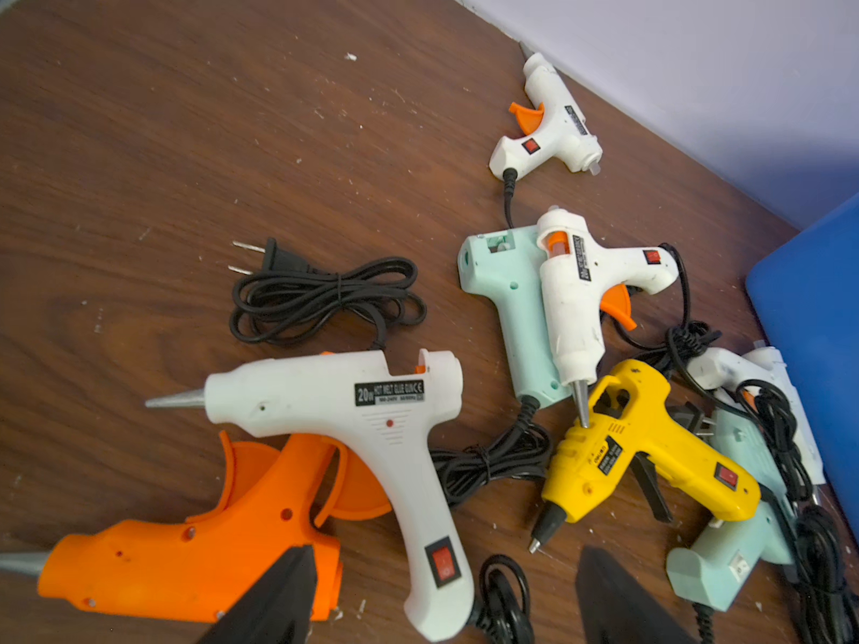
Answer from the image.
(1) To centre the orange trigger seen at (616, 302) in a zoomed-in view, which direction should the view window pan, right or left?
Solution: right
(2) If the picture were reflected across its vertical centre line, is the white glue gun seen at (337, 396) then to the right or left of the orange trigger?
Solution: right
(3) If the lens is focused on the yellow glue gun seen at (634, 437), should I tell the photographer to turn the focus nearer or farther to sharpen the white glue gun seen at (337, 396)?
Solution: nearer
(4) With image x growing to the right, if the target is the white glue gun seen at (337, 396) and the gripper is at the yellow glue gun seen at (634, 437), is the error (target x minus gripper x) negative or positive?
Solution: negative
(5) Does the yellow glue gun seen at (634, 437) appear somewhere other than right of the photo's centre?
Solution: no
